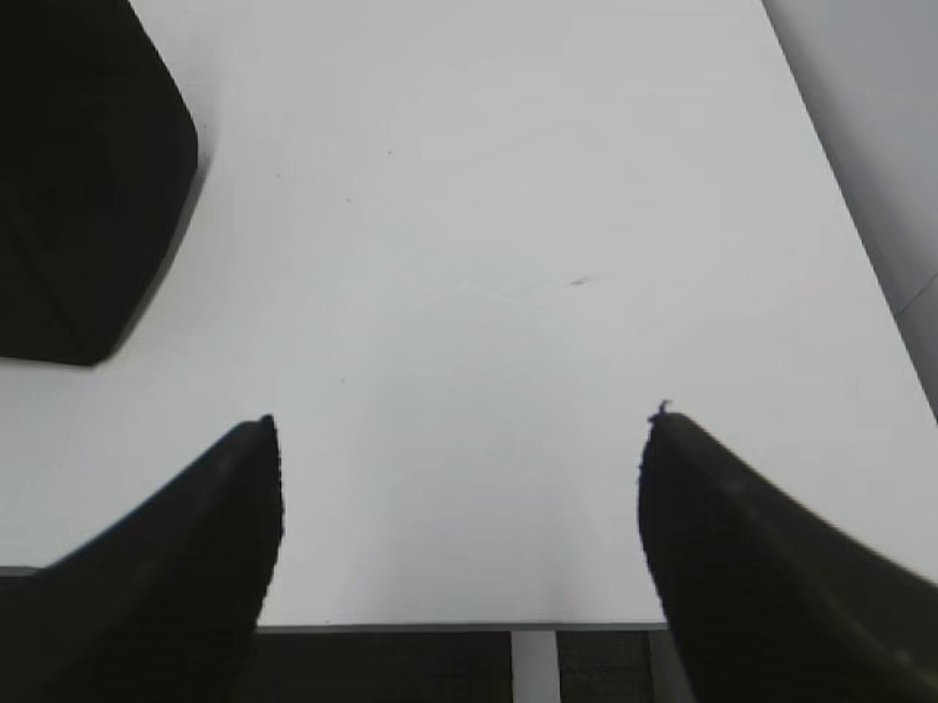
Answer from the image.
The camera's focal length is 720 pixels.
Relative to the jaws, the side-to-side position of the black fabric at (x=98, y=147) is 7 inches left.
Moving straight along its axis, the tool tip reaches the level of the black fabric at (x=98, y=147) after 10 inches.
